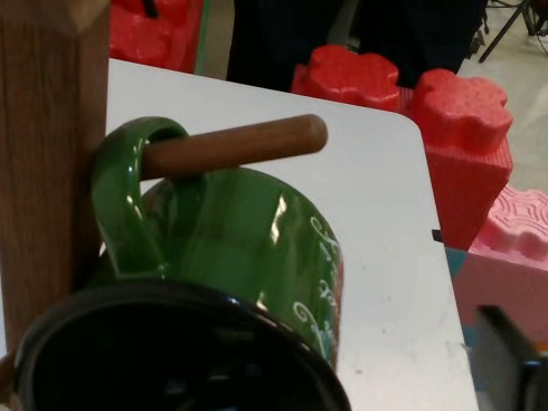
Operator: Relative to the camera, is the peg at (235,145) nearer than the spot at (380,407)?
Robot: yes
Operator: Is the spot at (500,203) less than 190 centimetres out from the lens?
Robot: yes
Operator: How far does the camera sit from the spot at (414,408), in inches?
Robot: about 18.8 inches
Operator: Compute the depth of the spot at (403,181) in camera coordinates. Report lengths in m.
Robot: about 0.677 metres
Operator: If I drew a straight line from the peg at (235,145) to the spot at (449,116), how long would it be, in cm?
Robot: about 75.6 centimetres
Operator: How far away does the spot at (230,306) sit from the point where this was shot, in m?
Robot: about 0.160 metres
